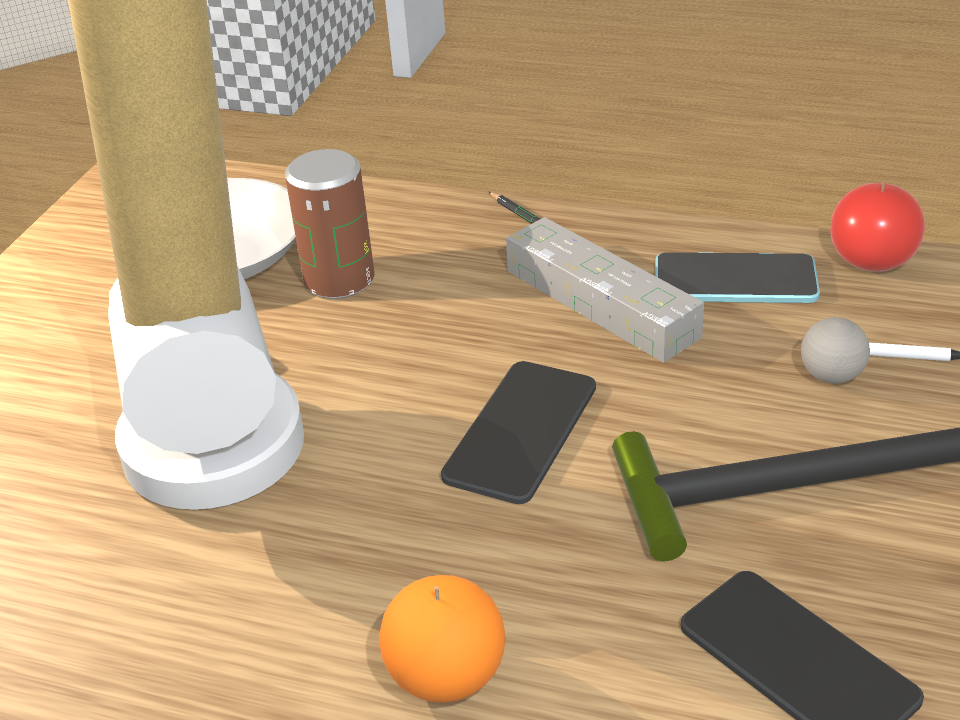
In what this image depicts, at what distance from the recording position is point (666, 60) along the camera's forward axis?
3420 millimetres

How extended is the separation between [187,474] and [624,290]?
0.395m

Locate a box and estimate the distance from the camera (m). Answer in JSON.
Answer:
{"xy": [606, 289], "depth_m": 1.126}

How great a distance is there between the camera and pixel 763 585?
2.946 feet

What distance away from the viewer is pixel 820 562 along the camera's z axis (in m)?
0.922

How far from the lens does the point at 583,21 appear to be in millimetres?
3636

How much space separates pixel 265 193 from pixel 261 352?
39.8 centimetres

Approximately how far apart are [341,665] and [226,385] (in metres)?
0.217

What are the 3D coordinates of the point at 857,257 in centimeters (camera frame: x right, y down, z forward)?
(33.1, -9.0, 116.1)

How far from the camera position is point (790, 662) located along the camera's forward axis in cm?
84.6

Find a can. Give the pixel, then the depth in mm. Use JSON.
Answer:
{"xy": [330, 223], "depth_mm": 1152}

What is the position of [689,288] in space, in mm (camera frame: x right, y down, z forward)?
(185, -63, 1172)

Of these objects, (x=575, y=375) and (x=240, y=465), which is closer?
(x=240, y=465)

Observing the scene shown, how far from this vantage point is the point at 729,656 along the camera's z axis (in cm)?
85.3

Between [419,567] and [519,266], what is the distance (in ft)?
1.181

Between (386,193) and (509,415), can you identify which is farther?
(386,193)

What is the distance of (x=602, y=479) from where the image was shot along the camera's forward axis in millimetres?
1000

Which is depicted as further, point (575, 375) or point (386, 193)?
point (386, 193)

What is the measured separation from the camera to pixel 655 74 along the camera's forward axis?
3362 millimetres
